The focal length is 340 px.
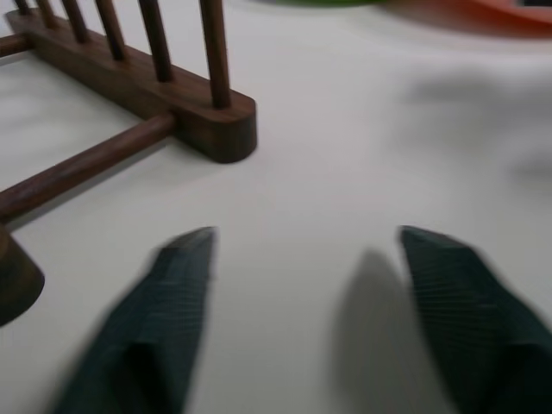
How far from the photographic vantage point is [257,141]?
15.5 centimetres

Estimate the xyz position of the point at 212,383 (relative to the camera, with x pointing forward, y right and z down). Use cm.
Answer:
(8.4, -1.6, 4.3)

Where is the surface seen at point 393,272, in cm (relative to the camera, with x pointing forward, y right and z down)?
(10.9, 3.7, 2.1)

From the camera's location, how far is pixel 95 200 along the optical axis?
132mm

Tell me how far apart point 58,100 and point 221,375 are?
185 millimetres

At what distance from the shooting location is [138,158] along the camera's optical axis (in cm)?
15.3

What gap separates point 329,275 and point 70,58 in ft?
0.648

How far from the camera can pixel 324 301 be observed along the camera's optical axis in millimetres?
102

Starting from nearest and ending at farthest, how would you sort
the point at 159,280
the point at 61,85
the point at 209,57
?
1. the point at 159,280
2. the point at 209,57
3. the point at 61,85

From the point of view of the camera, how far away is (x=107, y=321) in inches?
2.63

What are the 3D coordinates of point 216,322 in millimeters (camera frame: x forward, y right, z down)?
(95, -17, 32)

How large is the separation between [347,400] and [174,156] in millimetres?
118

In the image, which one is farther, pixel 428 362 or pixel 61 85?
pixel 61 85

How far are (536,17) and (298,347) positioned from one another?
0.313 metres

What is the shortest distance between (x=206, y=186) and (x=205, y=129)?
0.024 m

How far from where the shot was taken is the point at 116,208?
129mm

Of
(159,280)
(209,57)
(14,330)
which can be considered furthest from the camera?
(209,57)

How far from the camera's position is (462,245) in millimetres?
81

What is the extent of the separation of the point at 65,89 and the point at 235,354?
19.5cm

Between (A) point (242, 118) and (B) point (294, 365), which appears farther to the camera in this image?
(A) point (242, 118)

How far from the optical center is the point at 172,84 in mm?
160

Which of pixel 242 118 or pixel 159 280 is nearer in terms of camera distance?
pixel 159 280

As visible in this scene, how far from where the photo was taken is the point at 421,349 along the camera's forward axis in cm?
9.0
